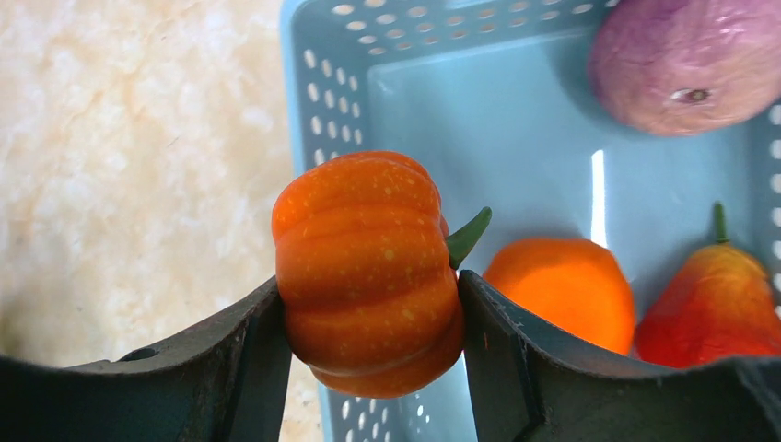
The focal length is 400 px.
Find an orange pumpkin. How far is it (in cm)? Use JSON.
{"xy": [367, 253], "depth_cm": 10.4}
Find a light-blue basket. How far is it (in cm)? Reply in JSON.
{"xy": [443, 80], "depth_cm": 22.8}
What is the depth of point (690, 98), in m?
0.151
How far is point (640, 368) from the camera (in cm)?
6.1
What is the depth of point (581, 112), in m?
0.209
